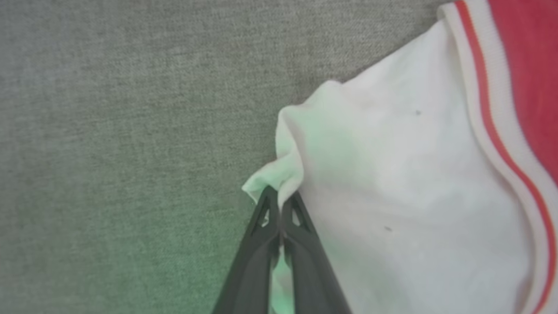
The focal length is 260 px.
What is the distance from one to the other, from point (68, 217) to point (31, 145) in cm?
3.4

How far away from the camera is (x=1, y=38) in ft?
0.34

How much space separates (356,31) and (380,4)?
16 mm

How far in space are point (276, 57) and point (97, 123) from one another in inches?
3.08

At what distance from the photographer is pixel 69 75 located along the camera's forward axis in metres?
0.10

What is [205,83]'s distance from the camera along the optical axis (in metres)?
0.10

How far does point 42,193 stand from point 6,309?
2.26 inches

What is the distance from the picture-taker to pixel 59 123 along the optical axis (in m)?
0.10

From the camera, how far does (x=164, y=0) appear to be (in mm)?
103

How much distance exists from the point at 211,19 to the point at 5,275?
0.14m

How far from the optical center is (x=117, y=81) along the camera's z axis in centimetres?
10.4

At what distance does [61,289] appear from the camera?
10.8 centimetres

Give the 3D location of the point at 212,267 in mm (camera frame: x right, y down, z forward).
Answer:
(-27, 45, 107)

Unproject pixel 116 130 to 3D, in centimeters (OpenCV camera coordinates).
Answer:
(-6.7, -1.1, 10.5)

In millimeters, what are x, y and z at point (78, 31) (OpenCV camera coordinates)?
(-84, -52, 104)

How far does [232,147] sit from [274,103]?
0.081 ft

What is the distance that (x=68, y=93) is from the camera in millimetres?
105

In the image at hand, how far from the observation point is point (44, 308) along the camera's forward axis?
10.9 centimetres
